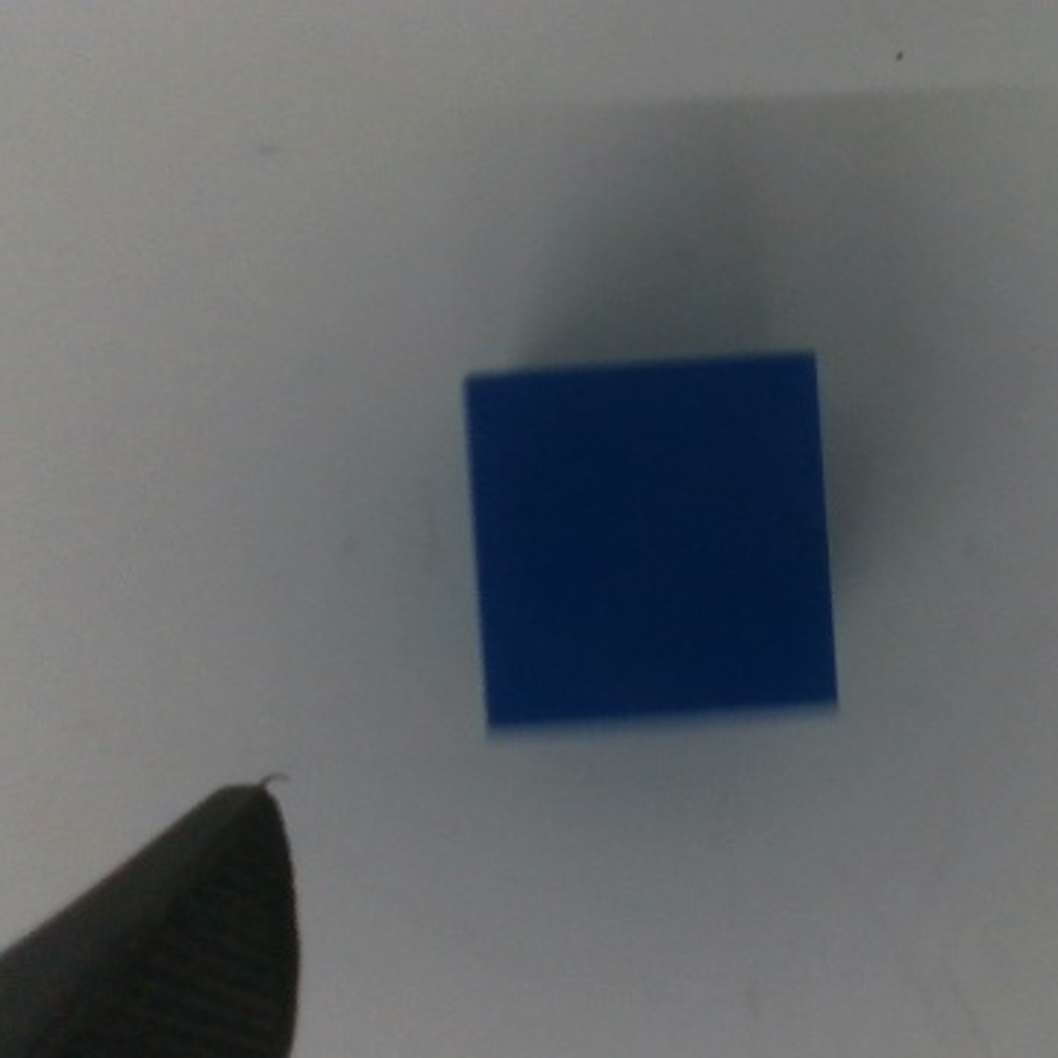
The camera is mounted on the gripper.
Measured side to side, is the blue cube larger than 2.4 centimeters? yes
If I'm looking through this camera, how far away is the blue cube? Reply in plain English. It's 19.0 centimeters away.
